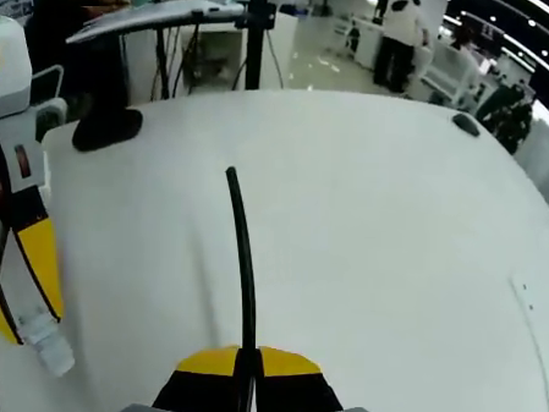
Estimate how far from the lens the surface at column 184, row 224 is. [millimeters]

211mm.

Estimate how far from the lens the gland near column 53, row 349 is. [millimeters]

67mm.

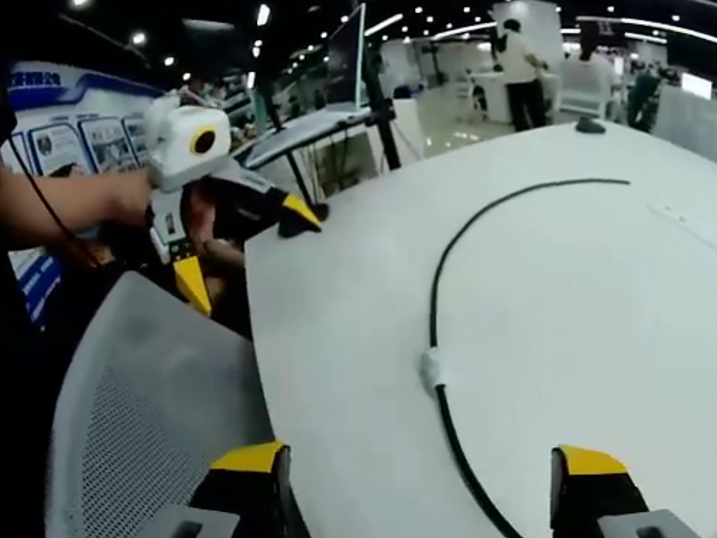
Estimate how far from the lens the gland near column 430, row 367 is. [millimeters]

225mm.

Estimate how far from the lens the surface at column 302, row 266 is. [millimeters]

425mm.

